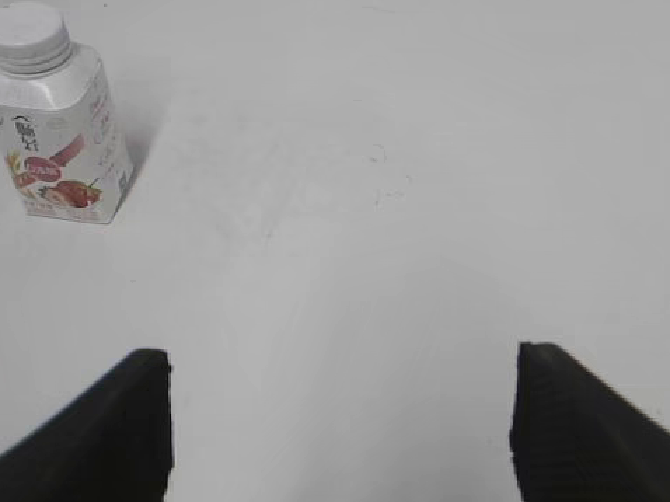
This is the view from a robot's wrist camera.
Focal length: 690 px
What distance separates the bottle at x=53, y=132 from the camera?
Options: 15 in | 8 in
15 in
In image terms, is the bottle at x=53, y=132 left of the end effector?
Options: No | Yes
Yes
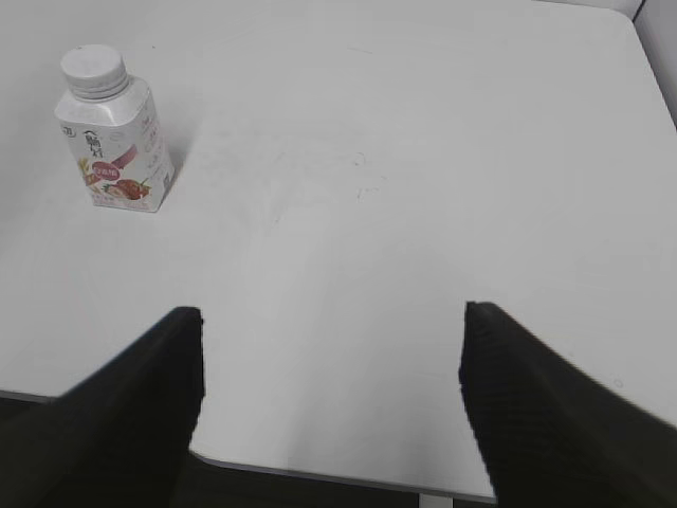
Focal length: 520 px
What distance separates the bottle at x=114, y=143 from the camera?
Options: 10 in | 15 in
15 in
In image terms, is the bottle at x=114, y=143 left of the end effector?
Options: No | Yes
Yes
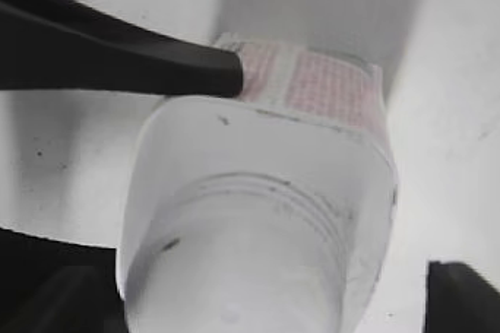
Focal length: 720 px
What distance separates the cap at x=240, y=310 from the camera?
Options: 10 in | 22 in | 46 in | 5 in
5 in
